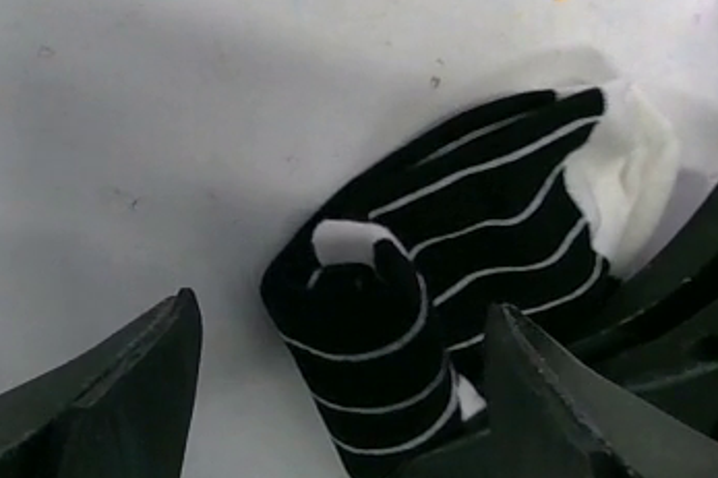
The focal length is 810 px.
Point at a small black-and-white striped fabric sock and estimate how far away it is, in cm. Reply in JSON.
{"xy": [512, 205], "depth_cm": 19.9}
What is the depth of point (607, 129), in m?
0.22
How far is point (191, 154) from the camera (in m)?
0.17
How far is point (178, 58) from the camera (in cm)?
15.8
